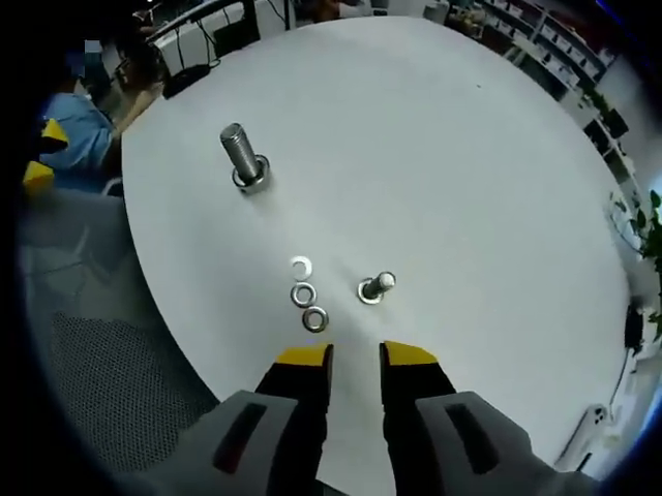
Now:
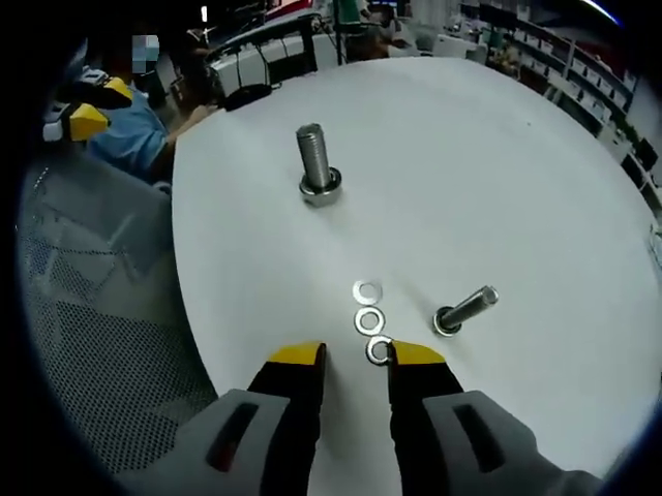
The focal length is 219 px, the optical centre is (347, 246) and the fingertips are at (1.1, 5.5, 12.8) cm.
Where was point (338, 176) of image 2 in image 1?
[266, 163]
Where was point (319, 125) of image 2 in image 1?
[241, 126]
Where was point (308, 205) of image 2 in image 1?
[243, 193]
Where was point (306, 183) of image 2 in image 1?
[238, 175]
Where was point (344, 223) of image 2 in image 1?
[276, 208]
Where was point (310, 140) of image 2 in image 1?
[234, 141]
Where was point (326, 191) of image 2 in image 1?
[257, 180]
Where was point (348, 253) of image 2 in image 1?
[280, 236]
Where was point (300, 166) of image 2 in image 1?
[230, 162]
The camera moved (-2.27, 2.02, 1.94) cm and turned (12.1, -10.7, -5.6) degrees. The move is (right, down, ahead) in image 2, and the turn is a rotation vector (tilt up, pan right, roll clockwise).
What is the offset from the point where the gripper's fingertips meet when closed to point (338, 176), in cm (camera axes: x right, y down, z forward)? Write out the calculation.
In image 1: (266, 163)
Lens distortion: too large to triangulate
Estimated depth ~ 17.5 cm
Right of the camera ~ -0.7 cm
Down from the camera ~ -5.8 cm
Offset = (right, down, depth) - fingertips = (-0.7, -5.8, 17.5) - (1.1, 5.5, 12.8) = (-1.8, -11.3, 4.7) cm
Between the fingers? no
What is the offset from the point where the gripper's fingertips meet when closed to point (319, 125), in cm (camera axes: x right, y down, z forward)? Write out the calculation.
In image 1: (241, 126)
Lens distortion: too large to triangulate
Estimated depth ~ 13.4 cm
Right of the camera ~ -1.9 cm
Down from the camera ~ -8.4 cm
Offset = (right, down, depth) - fingertips = (-1.9, -8.4, 13.4) - (1.1, 5.5, 12.8) = (-3.0, -13.9, 0.6) cm
Between the fingers? no
